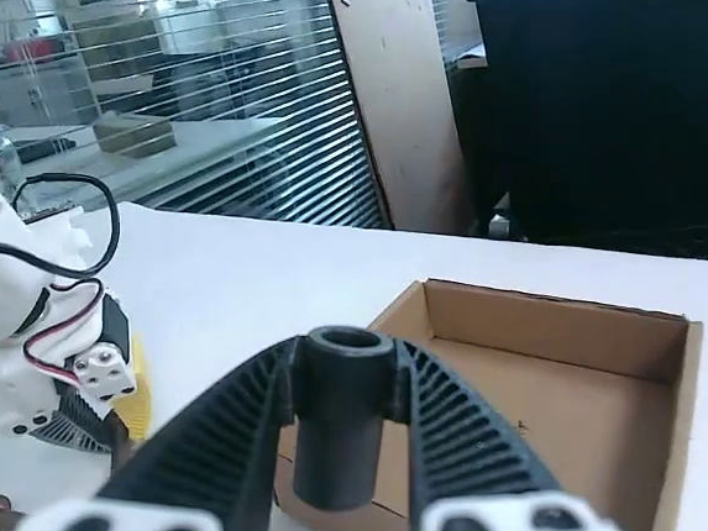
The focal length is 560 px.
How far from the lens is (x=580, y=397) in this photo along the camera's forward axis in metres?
0.29

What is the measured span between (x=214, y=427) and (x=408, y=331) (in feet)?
0.83

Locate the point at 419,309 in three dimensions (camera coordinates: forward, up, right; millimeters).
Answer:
(352, -28, 41)

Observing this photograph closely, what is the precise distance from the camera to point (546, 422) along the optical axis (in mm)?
287

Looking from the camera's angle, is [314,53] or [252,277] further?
[314,53]

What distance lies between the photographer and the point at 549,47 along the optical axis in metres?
0.59

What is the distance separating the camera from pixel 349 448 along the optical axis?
0.12 metres

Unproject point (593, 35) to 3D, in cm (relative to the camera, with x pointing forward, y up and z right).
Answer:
(55.6, 23.1, 24.0)

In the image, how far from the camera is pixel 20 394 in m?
0.26

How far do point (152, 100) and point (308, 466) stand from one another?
3.717ft

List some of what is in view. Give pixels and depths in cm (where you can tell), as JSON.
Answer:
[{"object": "table", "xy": [242, 287], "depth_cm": 46.8}, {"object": "black cabinet", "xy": [612, 103], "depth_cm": 58.6}, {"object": "cardboard box", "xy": [550, 324], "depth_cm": 31.5}, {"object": "black sleeve", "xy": [334, 453], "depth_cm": 12.4}, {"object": "tall brown board", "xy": [396, 103]}]

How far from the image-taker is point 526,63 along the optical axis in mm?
608

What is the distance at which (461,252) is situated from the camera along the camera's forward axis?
46.6 centimetres

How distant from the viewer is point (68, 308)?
9.98 inches

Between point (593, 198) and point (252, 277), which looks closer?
point (252, 277)

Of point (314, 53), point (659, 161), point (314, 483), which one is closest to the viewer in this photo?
point (314, 483)

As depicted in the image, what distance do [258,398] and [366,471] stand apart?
0.04 m

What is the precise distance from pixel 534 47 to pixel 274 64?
875 millimetres
